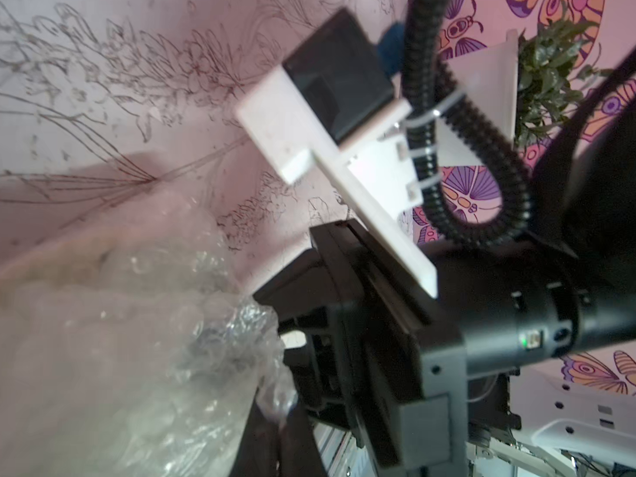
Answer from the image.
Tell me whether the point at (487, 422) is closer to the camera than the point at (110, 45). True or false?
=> False.
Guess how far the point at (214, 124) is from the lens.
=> 14.9 centimeters.
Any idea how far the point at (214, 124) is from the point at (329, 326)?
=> 11.3 centimeters.
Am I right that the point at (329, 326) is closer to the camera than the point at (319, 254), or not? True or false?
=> True.
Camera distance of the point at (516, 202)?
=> 11.3 centimeters.
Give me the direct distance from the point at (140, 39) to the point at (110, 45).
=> 1.4 centimeters.
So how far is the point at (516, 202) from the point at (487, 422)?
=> 30.4 centimeters.
